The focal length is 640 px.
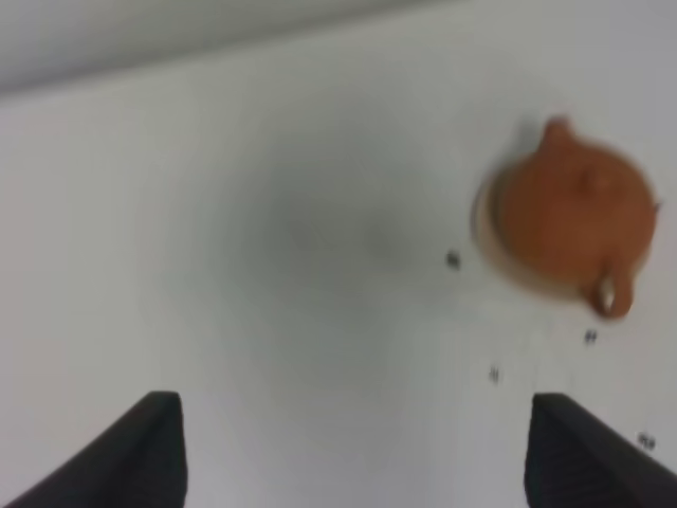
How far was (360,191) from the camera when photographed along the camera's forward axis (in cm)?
43.1

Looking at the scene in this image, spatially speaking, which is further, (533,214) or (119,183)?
(119,183)

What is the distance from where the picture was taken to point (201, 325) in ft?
1.333

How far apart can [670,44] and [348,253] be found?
0.270m

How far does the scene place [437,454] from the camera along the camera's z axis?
37.4 cm

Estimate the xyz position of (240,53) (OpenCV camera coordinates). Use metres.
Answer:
(-0.071, -0.145, 0.474)

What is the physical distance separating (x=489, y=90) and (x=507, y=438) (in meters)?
0.232

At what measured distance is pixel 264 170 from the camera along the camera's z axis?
17.34 inches

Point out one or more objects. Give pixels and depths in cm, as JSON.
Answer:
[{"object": "teapot", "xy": [575, 212], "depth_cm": 35.6}]

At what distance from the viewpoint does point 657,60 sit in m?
0.449

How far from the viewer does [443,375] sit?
0.388 m

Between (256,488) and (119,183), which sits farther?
(119,183)

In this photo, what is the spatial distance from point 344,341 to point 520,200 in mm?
135

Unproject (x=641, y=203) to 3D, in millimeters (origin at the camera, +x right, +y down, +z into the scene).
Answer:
(168, -27, 360)

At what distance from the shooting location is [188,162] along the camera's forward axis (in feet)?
1.466

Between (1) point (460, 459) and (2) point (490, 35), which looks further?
(2) point (490, 35)

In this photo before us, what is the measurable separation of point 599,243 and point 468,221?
0.087 metres

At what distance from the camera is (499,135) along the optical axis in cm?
43.8
